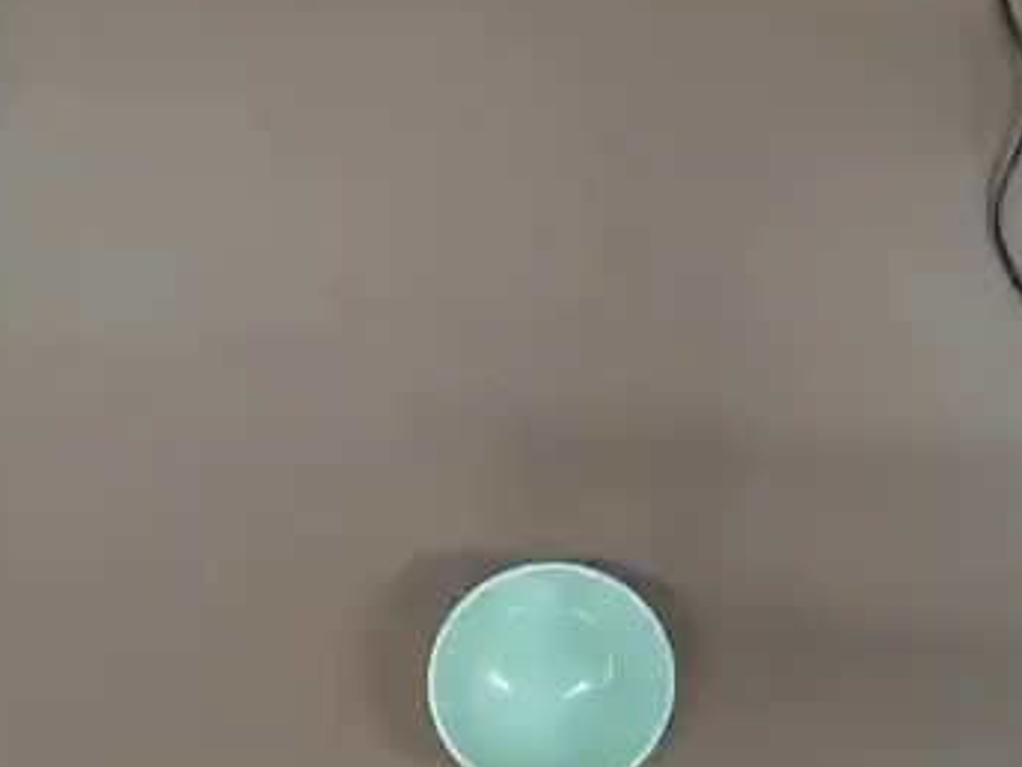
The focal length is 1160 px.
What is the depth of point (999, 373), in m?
0.595
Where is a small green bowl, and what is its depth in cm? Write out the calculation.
Position in the image: (551, 664)
Edges: (429, 682), (672, 682)
Size in the image = 672 - 429 = 243 px
Actual size: about 12.1 cm
Depth = focal length * actual size / size in the image = 1160 * 12.1 / 243 = 57.8 cm
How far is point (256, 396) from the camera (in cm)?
60.1
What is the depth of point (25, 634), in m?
0.618
